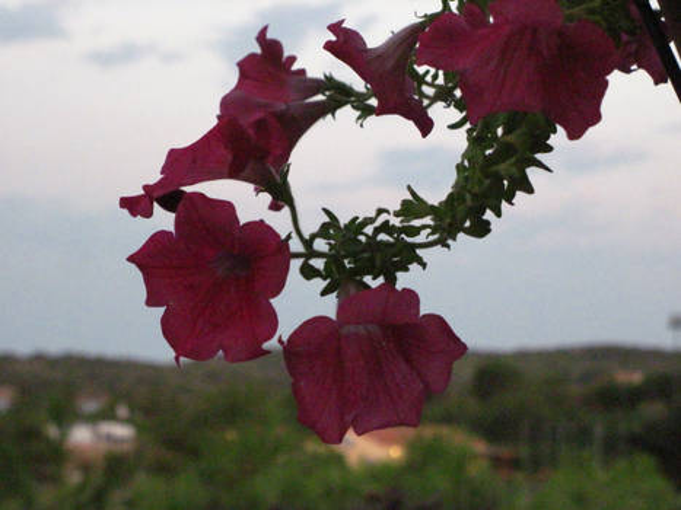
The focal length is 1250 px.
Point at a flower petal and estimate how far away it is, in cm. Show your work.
Location: (318, 378)
Endpoints: (308, 319), (330, 442)
Span in pixels = √((330 - 308)² + (442 - 319)²) = 125 px
True span ≈ 4.4 cm
Distance from the camera = focal length × true span / span in pixels = 1250 × 4.4 / 125 = 44.0 cm
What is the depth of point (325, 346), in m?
0.44
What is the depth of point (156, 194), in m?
0.44
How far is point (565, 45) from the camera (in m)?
0.42
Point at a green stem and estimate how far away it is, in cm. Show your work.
Location: (298, 223)
Endpoints: (289, 187), (306, 251)
Span in pixels = √((306 - 289)² + (251 - 187)²) = 66 px
True span ≈ 2.4 cm
Distance from the camera = focal length × true span / span in pixels = 1250 × 2.4 / 66 = 45.5 cm
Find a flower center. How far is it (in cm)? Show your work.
Location: (360, 330)
Endpoints: (340, 328), (379, 330)
Span in pixels = √((379 - 340)² + (330 - 328)²) = 39 px
True span ≈ 1.4 cm
Distance from the camera = focal length × true span / span in pixels = 1250 × 1.4 / 39 = 44.9 cm
